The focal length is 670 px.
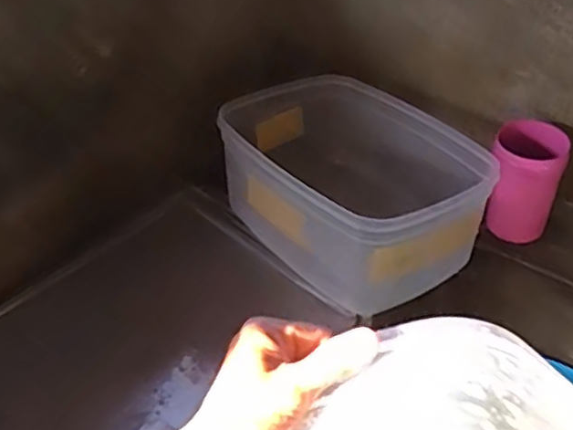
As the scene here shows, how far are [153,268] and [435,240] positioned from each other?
36.5 cm

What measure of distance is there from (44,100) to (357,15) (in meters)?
0.431

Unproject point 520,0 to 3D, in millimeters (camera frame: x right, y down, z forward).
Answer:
(279, -256, 782)

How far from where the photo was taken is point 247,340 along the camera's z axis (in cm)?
35.4

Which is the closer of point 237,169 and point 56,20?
point 56,20

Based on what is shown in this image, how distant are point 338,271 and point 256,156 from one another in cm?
16.7

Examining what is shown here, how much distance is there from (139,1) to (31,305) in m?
0.391

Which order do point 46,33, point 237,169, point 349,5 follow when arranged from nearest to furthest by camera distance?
point 46,33, point 237,169, point 349,5

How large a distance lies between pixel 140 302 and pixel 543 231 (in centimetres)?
52.9

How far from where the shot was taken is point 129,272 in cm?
85.5

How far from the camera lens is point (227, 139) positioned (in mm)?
823

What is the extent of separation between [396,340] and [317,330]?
0.179 ft

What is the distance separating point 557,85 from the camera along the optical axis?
0.818 meters

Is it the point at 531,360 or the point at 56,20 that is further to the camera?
the point at 56,20

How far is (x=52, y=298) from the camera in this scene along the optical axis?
2.670 ft

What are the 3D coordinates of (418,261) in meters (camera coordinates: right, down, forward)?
(0.146, 0.051, 0.734)

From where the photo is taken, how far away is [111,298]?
0.843 metres

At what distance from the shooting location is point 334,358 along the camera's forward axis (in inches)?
13.11

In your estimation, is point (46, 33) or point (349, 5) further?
point (349, 5)

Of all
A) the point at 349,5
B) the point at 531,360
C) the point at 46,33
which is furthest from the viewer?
the point at 349,5

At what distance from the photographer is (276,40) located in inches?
37.16

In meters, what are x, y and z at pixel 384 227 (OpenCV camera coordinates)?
(0.103, 0.013, 0.693)

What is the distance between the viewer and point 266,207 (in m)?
0.811
